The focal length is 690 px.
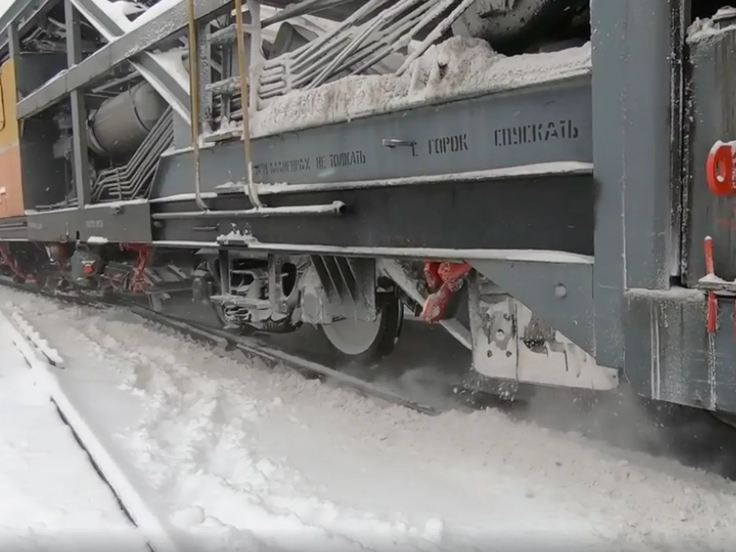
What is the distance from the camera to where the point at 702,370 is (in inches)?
83.6

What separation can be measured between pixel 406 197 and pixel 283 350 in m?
2.74

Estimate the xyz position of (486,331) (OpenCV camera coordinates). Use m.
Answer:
(0.55, 0.26, 3.21)

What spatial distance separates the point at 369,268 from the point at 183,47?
269cm

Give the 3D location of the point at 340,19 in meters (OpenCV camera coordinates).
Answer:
(-0.18, -1.67, 4.53)

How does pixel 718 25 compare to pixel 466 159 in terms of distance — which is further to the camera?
pixel 466 159

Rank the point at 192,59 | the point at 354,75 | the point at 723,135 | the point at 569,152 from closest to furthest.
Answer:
the point at 723,135, the point at 569,152, the point at 354,75, the point at 192,59

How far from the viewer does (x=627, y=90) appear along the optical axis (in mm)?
2210

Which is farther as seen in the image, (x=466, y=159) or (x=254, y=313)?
(x=254, y=313)

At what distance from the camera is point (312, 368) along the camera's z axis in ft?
15.9

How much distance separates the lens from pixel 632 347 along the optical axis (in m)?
2.30

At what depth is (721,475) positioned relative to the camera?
9.46ft

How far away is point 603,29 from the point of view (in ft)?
7.42

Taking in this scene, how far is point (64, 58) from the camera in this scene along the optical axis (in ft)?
28.6

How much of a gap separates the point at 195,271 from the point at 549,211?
12.9ft

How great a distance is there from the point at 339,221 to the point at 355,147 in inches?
15.7

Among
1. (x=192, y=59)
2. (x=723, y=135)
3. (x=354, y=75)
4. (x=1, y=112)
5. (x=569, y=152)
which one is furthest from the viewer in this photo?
(x=1, y=112)

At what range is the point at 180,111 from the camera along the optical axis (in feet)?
16.6

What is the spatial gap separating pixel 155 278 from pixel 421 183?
4494mm

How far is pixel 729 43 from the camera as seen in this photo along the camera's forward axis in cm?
203

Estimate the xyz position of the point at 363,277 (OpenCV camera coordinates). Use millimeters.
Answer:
(-27, 7, 4023)

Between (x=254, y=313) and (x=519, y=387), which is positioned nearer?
(x=519, y=387)

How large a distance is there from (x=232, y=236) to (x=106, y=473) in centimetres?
185
